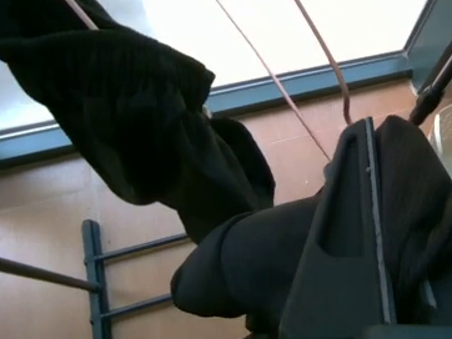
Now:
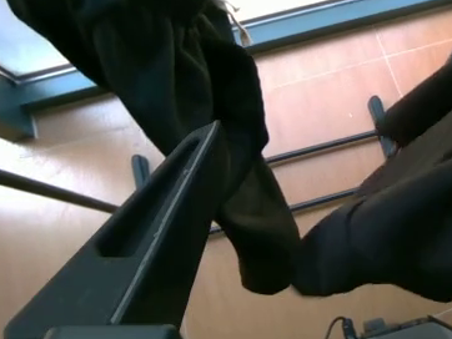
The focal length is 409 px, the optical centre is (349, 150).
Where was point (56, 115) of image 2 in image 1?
[3, 178]
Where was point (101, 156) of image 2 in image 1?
[49, 221]
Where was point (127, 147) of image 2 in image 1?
[79, 212]
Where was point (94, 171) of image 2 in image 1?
[39, 237]
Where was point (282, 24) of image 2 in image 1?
[243, 94]
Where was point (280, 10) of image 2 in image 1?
[241, 81]
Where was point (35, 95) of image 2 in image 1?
out of view
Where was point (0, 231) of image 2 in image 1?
out of view
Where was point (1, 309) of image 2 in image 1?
out of view
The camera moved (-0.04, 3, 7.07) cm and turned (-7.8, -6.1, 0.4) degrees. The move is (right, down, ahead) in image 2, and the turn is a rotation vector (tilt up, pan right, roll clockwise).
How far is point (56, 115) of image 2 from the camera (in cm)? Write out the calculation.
Same point in image 1: (3, 178)
Lens distortion: too large to triangulate
Estimated depth ≈ 130.2 cm
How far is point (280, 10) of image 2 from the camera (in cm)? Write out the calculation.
Same point in image 1: (241, 81)
Lens distortion: small
Without the rotation = (241, 81) rotated by (7.8, 6.1, -0.4) degrees = (283, 25)
Parallax in y = 25 - 10 = 15 px
Pixels from centre = 25 - 150 = -125 px
Depth = (focal length * move down - pixels from centre * move ahead) / parallax = (409 * 3 - (-125) * 7.07) / 15 = (1227 - (-883.75)) / 15 = 2110.75 / 15 = 140.7 cm
